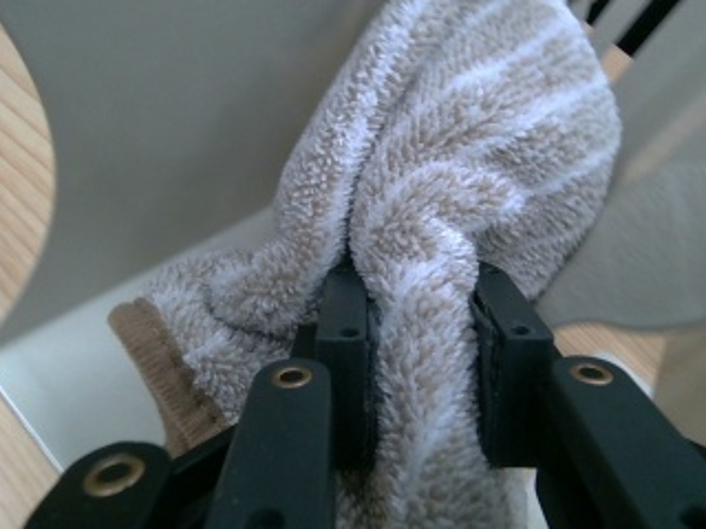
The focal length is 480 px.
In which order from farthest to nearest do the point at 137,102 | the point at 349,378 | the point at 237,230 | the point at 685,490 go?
the point at 237,230 → the point at 137,102 → the point at 349,378 → the point at 685,490

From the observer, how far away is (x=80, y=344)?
0.126m

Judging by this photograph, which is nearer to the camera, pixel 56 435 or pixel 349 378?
pixel 349 378

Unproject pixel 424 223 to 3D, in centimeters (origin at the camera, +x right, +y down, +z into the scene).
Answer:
(1.3, -0.7, 8.5)

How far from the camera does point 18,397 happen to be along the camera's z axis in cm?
11.6

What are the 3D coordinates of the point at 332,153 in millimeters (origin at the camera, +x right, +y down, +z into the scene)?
(-4, -21, 89)

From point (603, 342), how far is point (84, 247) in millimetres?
178

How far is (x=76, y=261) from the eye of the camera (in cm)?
12.8

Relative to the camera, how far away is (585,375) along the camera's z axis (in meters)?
0.067

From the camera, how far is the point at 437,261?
0.273ft

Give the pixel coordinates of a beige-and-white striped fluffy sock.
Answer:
[457, 166]

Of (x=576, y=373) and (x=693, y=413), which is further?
(x=693, y=413)

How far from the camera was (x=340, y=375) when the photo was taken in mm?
73

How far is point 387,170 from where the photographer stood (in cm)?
8.8

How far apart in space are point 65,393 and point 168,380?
0.037 meters

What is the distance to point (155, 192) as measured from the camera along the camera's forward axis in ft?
0.418

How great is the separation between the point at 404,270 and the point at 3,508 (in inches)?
3.90

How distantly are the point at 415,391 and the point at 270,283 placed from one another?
1.40 inches
